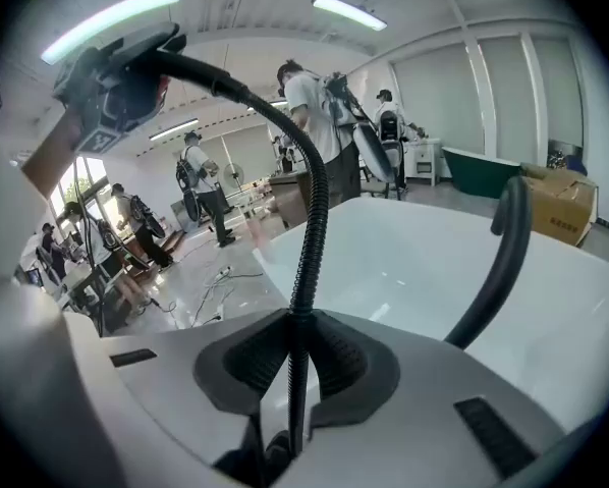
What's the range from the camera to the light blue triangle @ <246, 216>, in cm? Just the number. no light blue triangle in view
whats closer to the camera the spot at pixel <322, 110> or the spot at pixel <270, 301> spot at pixel <322, 110>
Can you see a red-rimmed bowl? no
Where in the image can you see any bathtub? <409, 253>
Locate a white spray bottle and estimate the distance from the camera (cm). white spray bottle not found
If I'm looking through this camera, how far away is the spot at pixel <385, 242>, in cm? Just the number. 83.2
